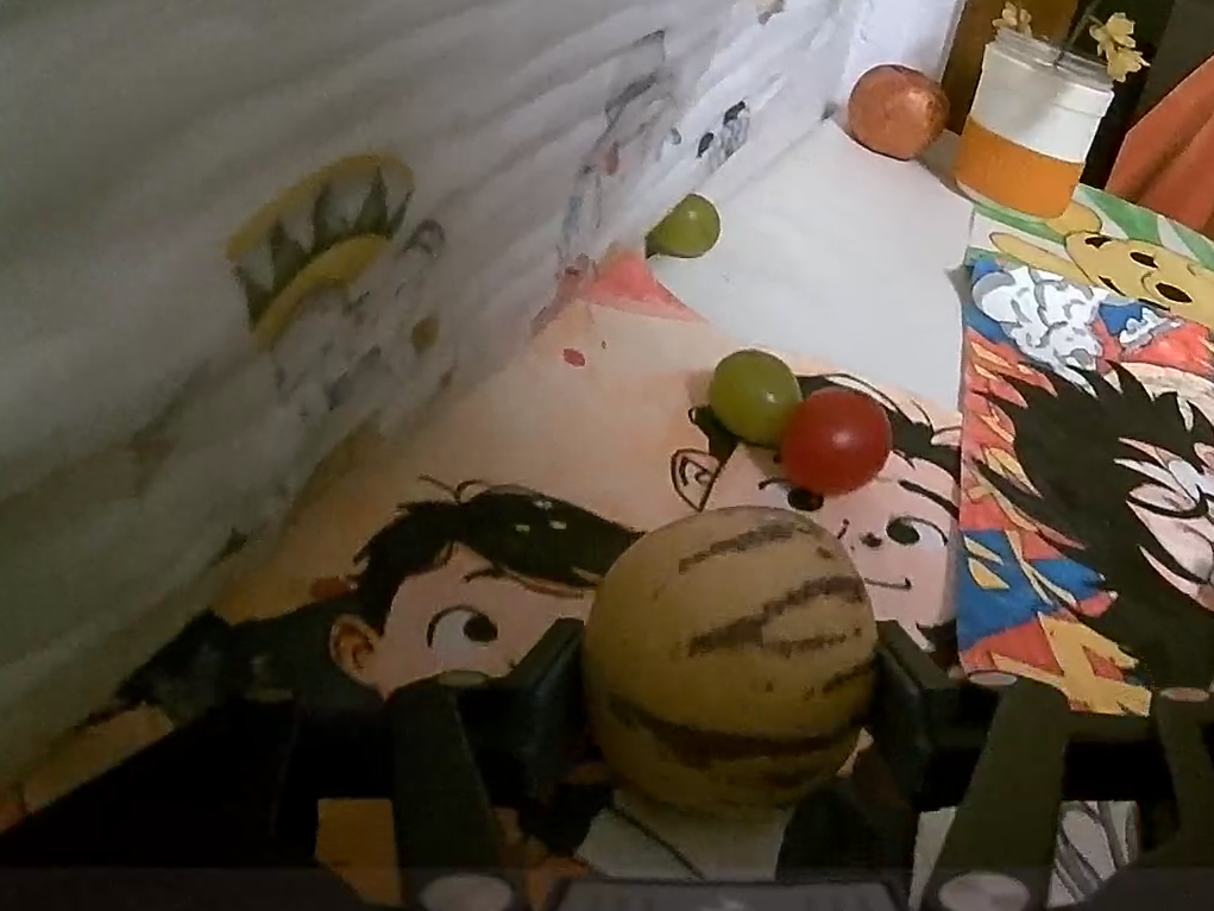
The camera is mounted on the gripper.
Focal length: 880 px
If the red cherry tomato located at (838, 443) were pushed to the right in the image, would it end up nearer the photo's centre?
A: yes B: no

B: no

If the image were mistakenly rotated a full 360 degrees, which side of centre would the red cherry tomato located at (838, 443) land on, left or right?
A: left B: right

B: right

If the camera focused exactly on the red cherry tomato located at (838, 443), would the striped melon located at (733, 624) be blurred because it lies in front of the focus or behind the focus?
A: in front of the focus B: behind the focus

A: in front of the focus

